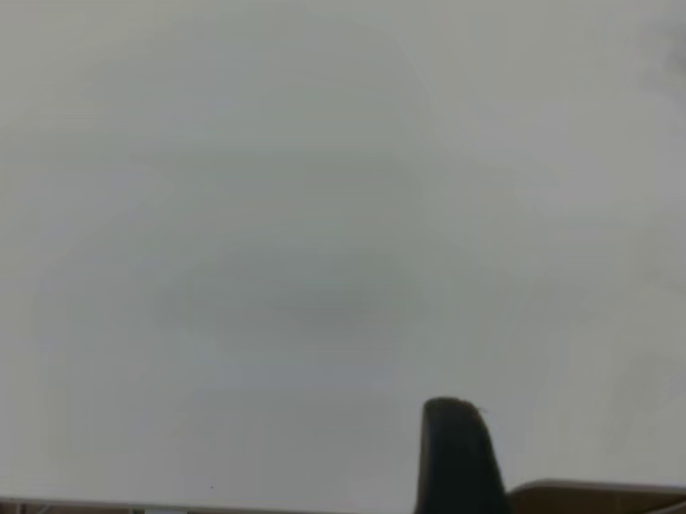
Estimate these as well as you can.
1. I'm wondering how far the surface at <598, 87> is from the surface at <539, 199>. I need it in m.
0.100 m
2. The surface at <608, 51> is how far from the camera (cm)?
59.6 cm
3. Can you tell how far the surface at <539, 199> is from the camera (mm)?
542 mm
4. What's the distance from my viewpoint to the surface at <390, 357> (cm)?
49.1 cm
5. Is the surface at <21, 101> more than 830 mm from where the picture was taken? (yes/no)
no
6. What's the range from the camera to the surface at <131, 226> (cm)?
52.3 cm
